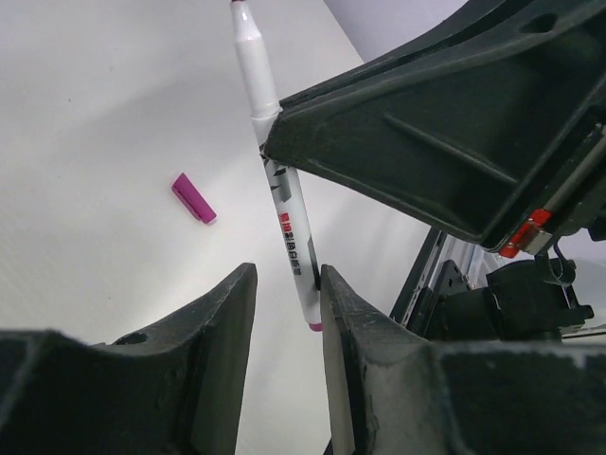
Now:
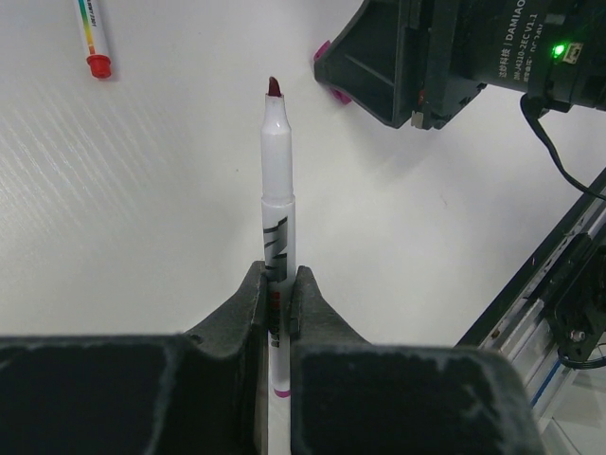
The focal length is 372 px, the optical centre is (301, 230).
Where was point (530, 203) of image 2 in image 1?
[379, 272]
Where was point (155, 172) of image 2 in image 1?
[19, 317]
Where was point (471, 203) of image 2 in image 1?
hidden
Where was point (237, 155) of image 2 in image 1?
[108, 284]
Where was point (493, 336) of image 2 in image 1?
hidden
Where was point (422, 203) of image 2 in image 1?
[290, 292]
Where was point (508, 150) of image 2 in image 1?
[353, 232]
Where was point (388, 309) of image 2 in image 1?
[276, 397]
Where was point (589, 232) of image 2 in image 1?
[429, 285]
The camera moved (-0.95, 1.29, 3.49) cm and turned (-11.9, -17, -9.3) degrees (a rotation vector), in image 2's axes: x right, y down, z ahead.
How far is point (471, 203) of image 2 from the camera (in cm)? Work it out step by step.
Match in image 1: hidden, so can't triangulate
Depth: about 30.8 cm
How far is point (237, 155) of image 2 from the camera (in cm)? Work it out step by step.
Match in image 1: (108, 284)
Lens distortion: small
Without the rotation = (108, 284) rotated by (11.9, 17, 9.3) degrees = (233, 184)
Shift in y = 184 - 155 = 29 px
Pixels from centre = 184 - 230 = -46 px
Depth = (focal length * move down - pixels from centre * move ahead) / shift = (372 * 1.29 - (-46) * 3.49) / 29 = (479.88 - (-160.54)) / 29 = 640.42 / 29 = 22.1 cm
